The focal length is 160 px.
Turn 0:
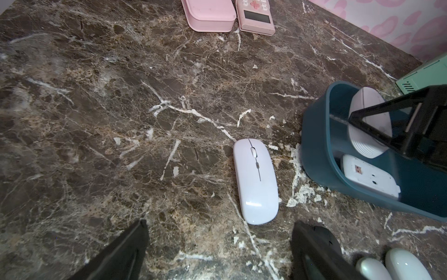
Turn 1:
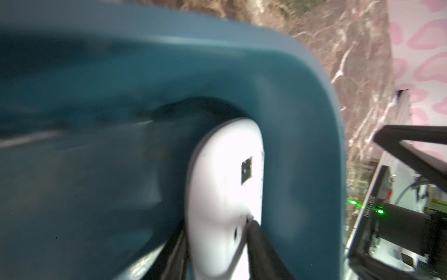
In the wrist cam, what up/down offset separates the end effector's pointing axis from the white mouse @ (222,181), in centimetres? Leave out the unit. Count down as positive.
-3.7
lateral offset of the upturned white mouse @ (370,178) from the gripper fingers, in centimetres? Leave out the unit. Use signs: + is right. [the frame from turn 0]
24.7
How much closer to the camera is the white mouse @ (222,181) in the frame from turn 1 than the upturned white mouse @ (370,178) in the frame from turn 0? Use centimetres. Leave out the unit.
17.8
